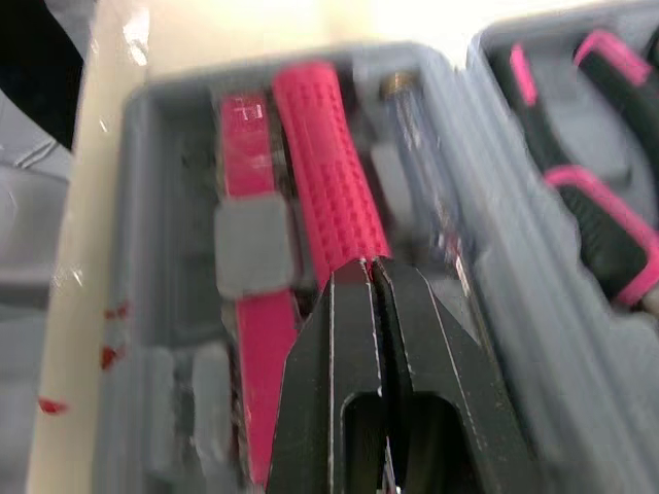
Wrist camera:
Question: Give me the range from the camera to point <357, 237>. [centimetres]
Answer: 11.1 cm.

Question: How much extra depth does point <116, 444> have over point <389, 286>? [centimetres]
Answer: The gap is 2.3 cm.

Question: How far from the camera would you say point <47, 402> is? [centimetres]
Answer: 12.2 cm.

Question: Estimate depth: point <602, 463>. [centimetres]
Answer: That's 8.7 cm.

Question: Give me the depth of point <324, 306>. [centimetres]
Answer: 7.2 cm or so.

